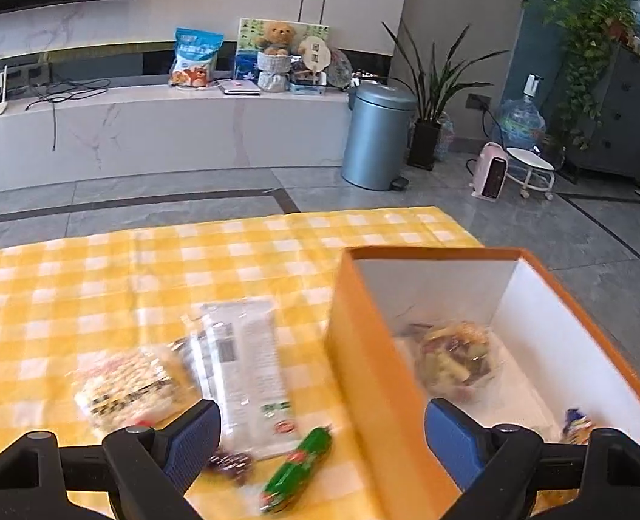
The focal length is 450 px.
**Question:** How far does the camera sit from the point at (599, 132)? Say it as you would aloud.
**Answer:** two hundred forty-two centimetres

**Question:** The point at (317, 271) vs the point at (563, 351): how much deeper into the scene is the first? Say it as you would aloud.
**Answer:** seventeen centimetres

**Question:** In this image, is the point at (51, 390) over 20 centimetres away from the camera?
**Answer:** yes

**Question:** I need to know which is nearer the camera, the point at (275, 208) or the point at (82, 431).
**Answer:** the point at (82, 431)

